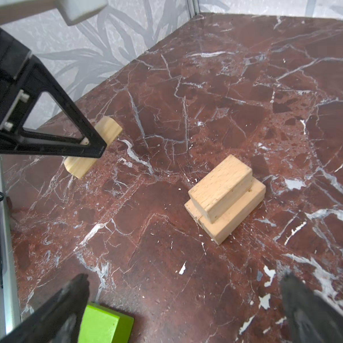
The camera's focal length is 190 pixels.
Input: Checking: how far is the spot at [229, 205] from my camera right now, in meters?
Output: It's roughly 0.195 meters from the lens.
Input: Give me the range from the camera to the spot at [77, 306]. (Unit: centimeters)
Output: That's 8.6 centimeters.
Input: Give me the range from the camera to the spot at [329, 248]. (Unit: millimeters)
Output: Its depth is about 175 millimeters.
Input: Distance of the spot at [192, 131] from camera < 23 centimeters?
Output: no
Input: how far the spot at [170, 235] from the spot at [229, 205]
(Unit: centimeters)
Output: They're about 8.4 centimeters apart.
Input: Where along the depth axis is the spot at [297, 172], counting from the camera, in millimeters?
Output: Its depth is about 227 millimeters.
